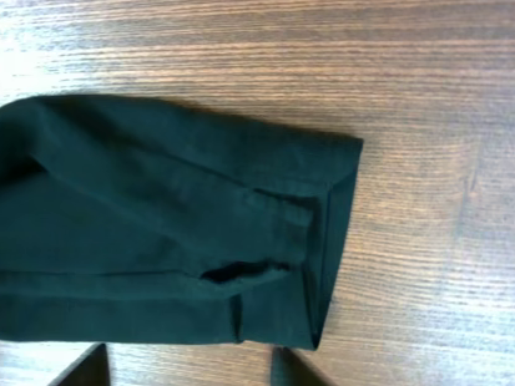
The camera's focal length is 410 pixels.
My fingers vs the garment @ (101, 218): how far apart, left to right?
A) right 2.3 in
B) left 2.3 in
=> B
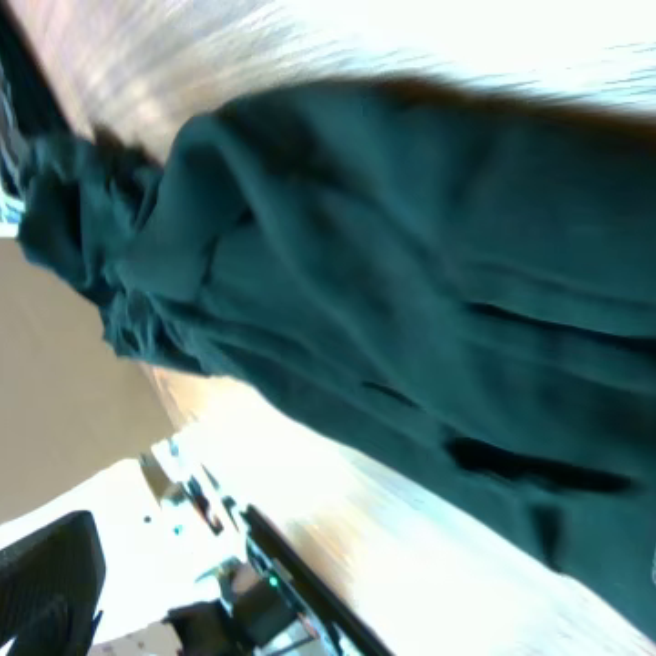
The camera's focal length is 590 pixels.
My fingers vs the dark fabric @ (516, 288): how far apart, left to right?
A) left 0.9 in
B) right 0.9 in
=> B
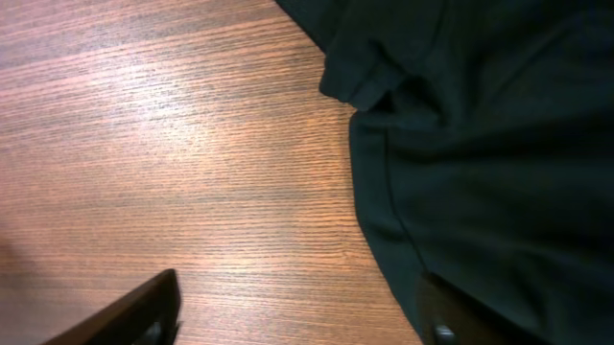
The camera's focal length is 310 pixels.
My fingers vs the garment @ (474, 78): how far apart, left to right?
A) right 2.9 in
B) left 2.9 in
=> A
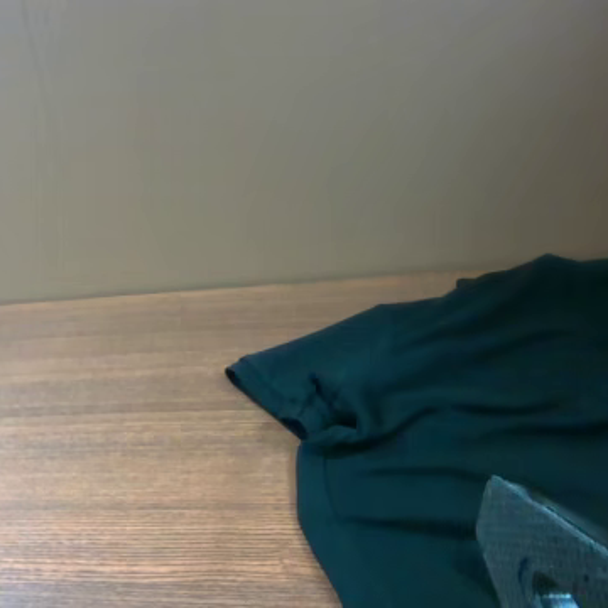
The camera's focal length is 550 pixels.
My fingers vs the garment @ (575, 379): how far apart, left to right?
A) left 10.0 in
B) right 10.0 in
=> B
